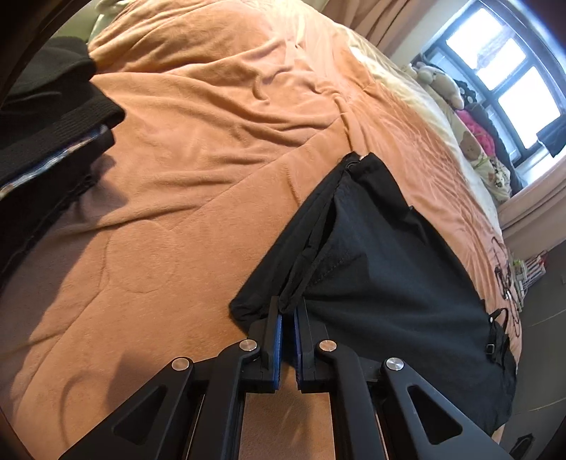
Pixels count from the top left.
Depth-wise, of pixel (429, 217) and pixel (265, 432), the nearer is pixel (265, 432).
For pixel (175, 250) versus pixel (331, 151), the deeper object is pixel (331, 151).
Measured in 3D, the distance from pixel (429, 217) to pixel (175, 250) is 13.6 in.
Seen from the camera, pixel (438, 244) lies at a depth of 9.8 in.
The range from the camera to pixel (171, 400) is 1.8 in.
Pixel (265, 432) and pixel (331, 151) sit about 11.3 in from each other.
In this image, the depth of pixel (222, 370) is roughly 2.4 in.
